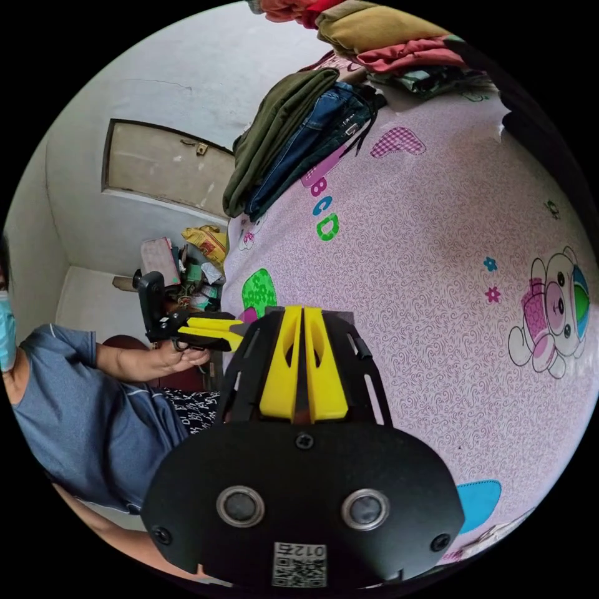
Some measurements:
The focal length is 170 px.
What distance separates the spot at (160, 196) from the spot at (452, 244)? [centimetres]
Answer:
around 252.0 centimetres
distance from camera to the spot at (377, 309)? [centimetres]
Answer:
around 21.0 centimetres
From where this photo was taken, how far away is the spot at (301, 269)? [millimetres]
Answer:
around 315 millimetres
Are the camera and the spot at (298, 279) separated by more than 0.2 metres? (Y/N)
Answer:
Y
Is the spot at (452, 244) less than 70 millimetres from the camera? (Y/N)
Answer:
N
